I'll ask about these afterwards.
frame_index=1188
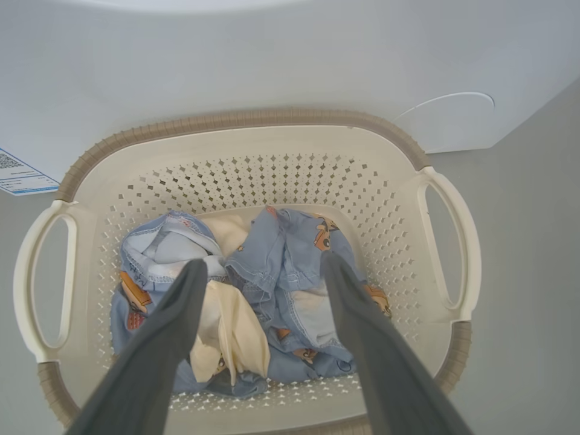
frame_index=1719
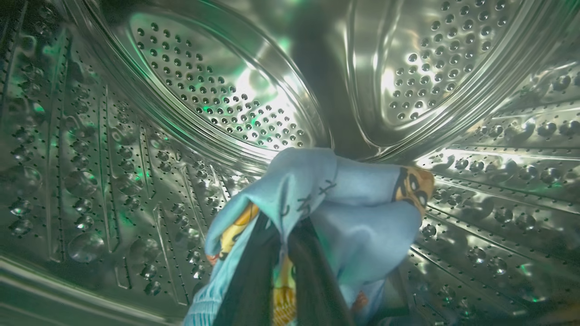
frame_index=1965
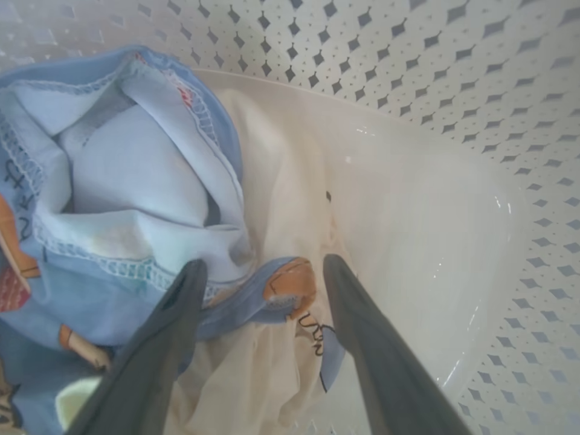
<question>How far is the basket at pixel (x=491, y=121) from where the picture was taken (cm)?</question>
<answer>about 13 centimeters</answer>
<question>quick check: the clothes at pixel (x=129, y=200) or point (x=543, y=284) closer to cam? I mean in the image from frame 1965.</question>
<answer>the clothes at pixel (x=129, y=200)</answer>
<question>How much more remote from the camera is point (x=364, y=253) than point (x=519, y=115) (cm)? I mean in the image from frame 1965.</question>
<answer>about 5 centimeters</answer>
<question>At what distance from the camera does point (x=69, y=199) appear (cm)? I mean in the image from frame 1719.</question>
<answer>about 17 centimeters</answer>
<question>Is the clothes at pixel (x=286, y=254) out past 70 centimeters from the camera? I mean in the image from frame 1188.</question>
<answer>no</answer>
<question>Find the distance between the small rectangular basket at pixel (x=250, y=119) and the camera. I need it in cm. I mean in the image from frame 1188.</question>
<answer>about 24 centimeters</answer>
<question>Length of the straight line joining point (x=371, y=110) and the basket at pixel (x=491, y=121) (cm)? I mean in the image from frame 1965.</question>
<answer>about 5 centimeters</answer>
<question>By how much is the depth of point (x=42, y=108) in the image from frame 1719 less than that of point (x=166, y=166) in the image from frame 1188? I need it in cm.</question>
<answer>8 centimeters</answer>
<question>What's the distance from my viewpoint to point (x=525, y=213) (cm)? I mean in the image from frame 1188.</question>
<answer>about 37 centimeters</answer>
